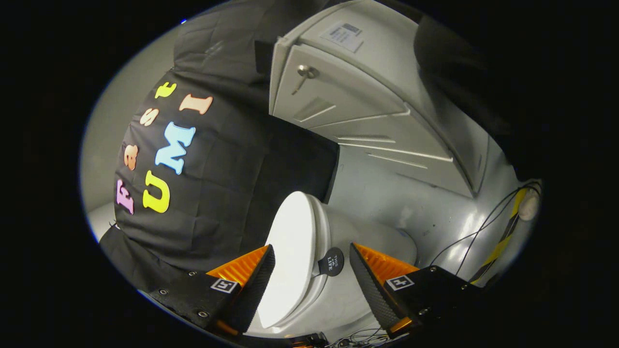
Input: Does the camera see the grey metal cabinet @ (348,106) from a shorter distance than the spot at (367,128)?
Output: yes
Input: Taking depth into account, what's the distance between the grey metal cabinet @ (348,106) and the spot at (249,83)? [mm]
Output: About 1084 millimeters apart.
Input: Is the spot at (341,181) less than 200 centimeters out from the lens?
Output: yes
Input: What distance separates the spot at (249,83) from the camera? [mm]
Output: It's roughly 854 millimeters from the lens.
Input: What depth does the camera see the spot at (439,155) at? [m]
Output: I'd estimate 0.187 meters.
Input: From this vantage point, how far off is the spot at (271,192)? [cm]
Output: That's 106.9 centimeters.
